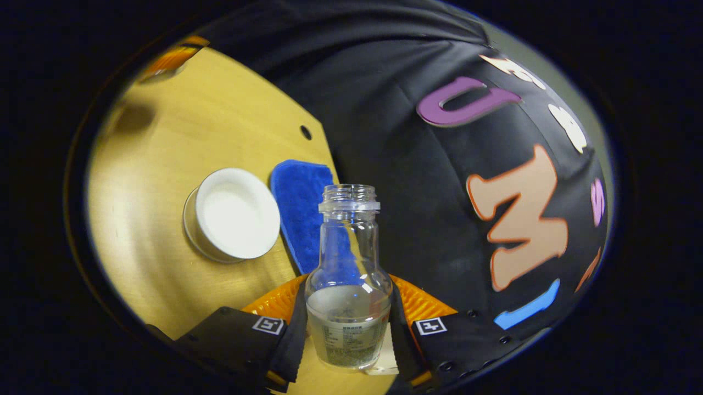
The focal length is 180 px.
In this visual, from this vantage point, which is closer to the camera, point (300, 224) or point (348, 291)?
point (348, 291)

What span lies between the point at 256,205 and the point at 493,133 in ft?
1.92

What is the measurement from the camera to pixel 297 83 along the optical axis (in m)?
0.55

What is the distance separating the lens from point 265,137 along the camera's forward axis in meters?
0.32

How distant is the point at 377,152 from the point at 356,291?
1.580 feet

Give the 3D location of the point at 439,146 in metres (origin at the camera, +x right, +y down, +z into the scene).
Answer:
(0.245, -0.175, 0.426)

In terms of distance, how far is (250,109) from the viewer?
30.3 centimetres

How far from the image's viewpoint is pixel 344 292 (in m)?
0.09

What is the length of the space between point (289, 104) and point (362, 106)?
0.25 m

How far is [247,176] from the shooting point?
0.16 meters

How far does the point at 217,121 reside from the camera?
0.697 feet

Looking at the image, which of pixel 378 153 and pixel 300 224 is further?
pixel 378 153

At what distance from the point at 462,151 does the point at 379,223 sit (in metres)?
0.34

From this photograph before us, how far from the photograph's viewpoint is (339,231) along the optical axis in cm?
9.9

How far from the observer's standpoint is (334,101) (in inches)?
20.33

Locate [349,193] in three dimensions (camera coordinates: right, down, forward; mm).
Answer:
(-2, -6, 100)

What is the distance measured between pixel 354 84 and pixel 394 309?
0.65 m

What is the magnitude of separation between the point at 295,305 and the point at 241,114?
39.5 centimetres

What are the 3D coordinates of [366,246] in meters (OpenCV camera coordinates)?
(0.008, 0.030, 0.100)

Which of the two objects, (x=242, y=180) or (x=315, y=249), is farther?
(x=315, y=249)

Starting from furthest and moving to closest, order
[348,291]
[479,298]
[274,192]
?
[479,298] → [274,192] → [348,291]

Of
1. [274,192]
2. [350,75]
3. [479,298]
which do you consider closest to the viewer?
[274,192]

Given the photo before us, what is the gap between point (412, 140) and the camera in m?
0.46
